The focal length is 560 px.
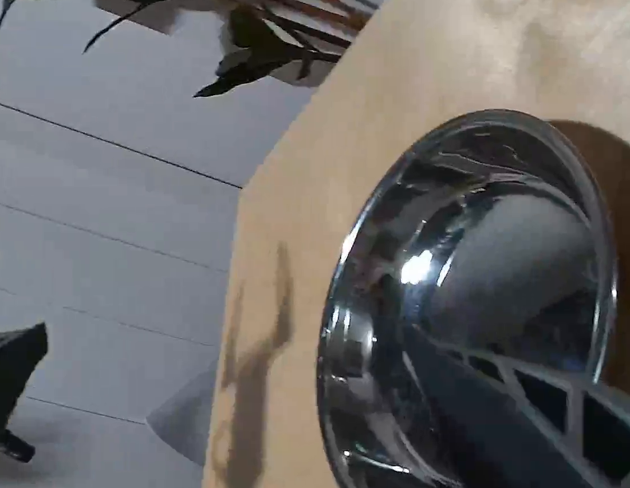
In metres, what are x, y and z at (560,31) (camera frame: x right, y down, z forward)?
(0.130, -0.108, 0.289)

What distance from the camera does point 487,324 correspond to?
0.28 meters

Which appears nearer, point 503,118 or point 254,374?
point 503,118

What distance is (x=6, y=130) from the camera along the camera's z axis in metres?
2.02

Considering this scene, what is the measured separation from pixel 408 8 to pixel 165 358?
2192 mm

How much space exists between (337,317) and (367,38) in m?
0.29

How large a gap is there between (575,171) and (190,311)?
246.2cm

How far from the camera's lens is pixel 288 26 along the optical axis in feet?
4.73

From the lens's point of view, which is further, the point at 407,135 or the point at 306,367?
the point at 306,367

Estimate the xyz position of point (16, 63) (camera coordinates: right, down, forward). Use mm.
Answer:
(-1118, -675, 1900)

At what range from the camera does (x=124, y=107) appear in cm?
209.7

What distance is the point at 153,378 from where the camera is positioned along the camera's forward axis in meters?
2.33

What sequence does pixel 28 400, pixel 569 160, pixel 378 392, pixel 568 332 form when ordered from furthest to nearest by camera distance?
pixel 28 400 > pixel 378 392 > pixel 568 332 > pixel 569 160

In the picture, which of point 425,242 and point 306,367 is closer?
point 425,242

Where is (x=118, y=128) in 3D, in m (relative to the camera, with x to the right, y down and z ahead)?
(-0.802, -0.470, 2.198)

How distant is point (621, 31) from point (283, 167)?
1.328 ft

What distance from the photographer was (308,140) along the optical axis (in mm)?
570

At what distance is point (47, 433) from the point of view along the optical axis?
78.85 inches

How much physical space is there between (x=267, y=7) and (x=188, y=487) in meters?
1.84

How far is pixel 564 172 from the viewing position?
0.734ft

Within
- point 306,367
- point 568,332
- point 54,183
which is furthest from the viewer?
point 54,183

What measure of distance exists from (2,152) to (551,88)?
2229 millimetres

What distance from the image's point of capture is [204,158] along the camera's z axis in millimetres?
2357
